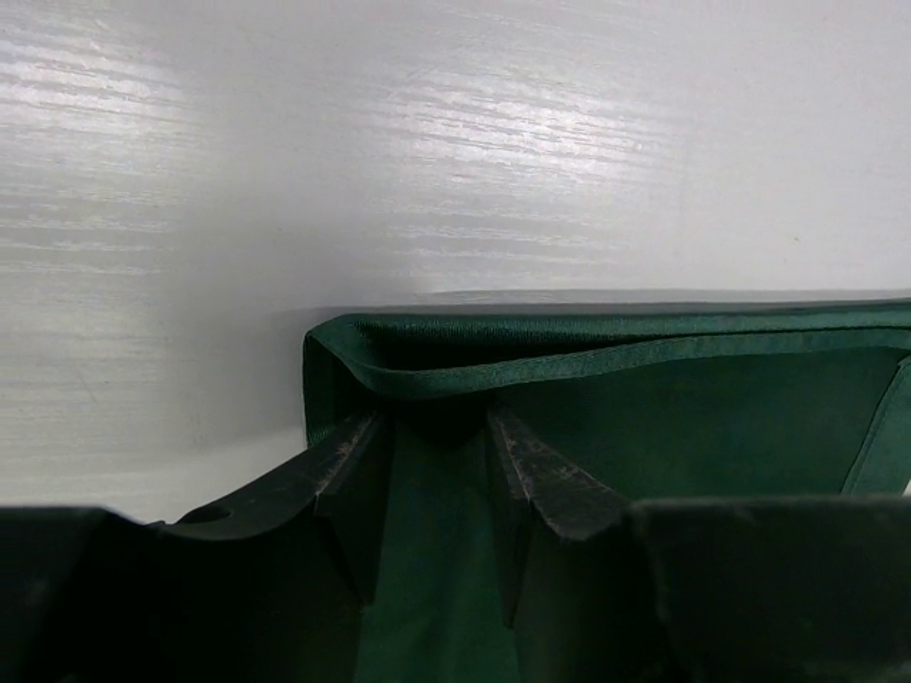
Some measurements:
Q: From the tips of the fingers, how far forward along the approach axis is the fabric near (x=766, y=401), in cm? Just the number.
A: 3.1
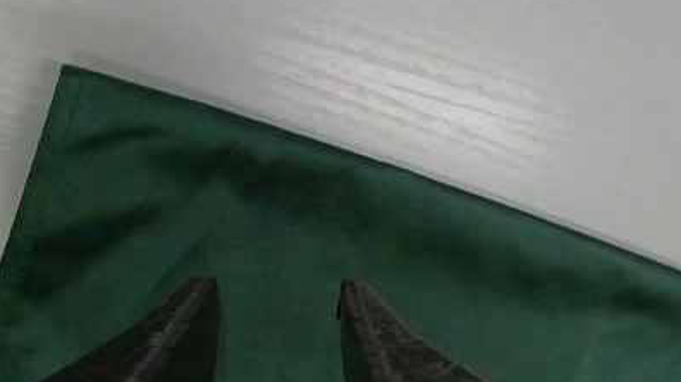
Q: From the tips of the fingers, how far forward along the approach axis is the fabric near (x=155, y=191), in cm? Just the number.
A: 6.7
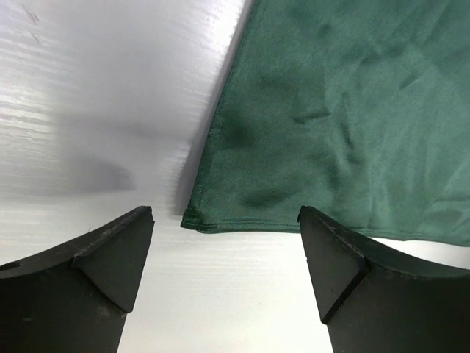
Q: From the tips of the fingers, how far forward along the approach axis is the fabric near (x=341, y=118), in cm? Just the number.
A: 6.9
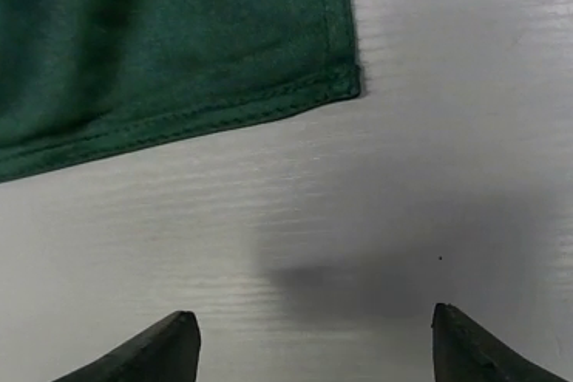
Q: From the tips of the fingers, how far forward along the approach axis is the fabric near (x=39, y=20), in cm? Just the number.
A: 6.8
